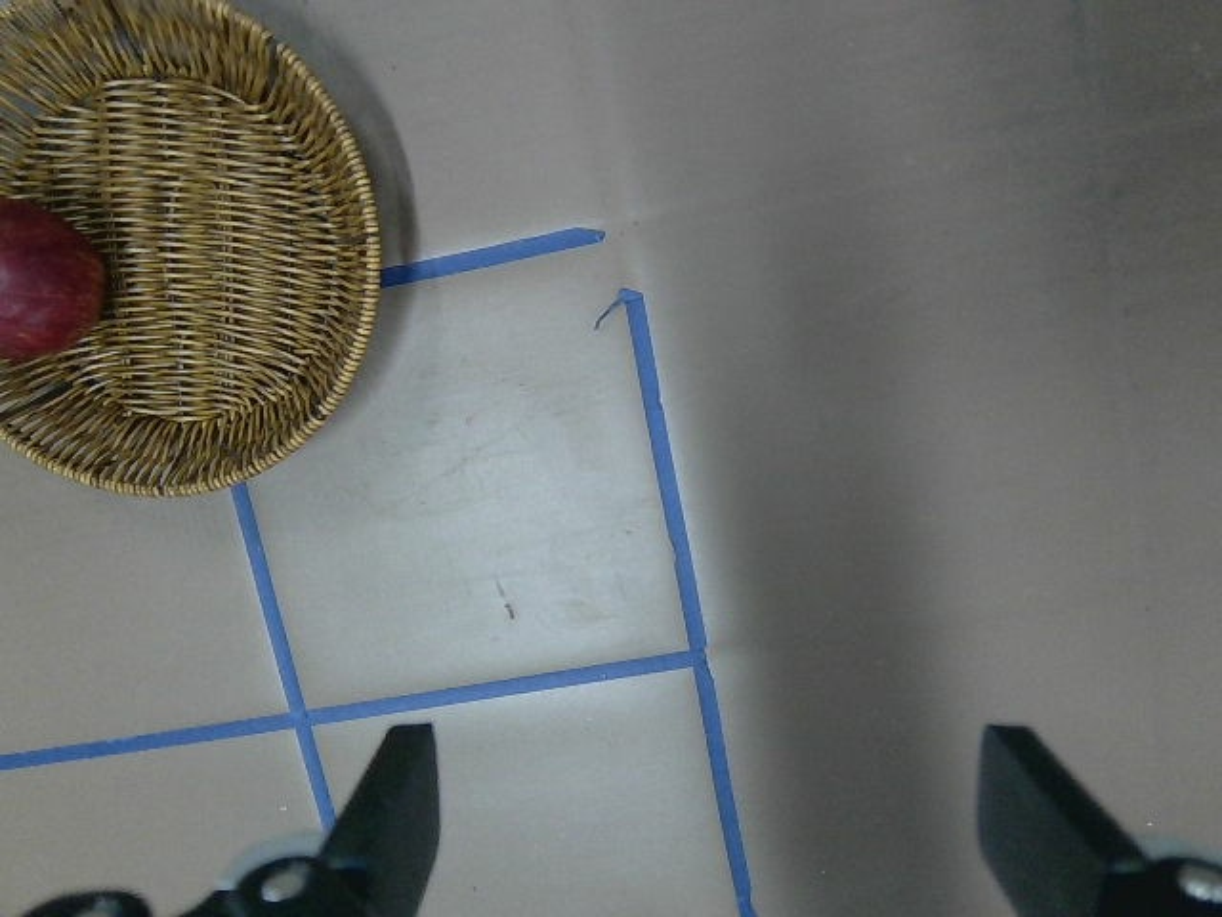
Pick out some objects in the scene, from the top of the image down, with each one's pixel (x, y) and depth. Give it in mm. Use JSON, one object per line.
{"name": "wicker basket", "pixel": [228, 203], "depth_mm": 458}
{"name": "blue tape", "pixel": [573, 237], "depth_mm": 458}
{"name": "red apple", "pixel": [52, 283], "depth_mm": 421}
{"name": "blue tape", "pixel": [611, 671], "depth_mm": 503}
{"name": "blue tape", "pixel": [298, 715], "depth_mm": 520}
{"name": "blue tape", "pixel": [264, 725], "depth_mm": 522}

